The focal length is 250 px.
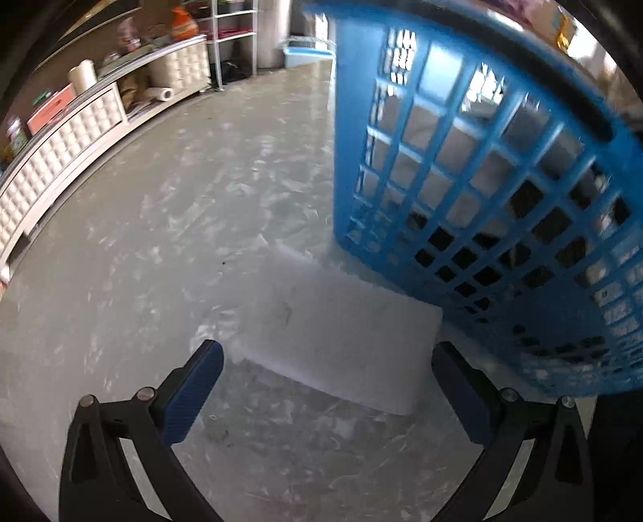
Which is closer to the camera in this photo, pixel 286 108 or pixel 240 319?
pixel 240 319

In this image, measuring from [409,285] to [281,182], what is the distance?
122 millimetres

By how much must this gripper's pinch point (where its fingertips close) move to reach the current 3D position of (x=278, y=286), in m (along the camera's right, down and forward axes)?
(-0.025, -0.025, 0.005)

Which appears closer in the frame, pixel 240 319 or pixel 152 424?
pixel 152 424

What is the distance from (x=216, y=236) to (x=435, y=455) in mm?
195

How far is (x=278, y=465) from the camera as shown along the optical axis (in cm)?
9.4

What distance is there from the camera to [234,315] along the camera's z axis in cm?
13.1

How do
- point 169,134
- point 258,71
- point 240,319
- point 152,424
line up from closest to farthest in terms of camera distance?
point 152,424
point 240,319
point 169,134
point 258,71

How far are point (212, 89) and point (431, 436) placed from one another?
5.779 ft

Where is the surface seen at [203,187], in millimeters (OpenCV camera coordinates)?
(-97, -66, 173)

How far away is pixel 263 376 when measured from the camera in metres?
0.116

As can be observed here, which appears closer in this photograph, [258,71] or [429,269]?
[429,269]

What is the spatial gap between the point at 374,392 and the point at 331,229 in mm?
106

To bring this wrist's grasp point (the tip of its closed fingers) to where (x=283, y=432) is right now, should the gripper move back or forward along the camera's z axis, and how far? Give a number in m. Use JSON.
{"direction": "back", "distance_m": 0.027}

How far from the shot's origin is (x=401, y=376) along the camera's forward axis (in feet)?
0.374

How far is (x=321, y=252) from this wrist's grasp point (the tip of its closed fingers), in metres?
0.051

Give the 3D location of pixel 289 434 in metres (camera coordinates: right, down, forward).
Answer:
(-0.018, 0.084, 0.104)

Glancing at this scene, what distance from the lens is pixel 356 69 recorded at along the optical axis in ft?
0.199

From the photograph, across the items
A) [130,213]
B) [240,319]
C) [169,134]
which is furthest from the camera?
[169,134]

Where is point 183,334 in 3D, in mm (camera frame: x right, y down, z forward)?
(-80, 37, 121)

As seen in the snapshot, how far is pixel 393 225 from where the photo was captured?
114mm

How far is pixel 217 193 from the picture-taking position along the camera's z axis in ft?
0.561

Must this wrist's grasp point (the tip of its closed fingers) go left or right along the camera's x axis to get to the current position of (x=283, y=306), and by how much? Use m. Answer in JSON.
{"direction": "left", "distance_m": 0.021}

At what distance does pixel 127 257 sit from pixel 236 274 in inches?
3.57

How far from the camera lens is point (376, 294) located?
0.134m

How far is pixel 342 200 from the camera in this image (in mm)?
123

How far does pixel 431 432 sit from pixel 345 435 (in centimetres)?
5.1
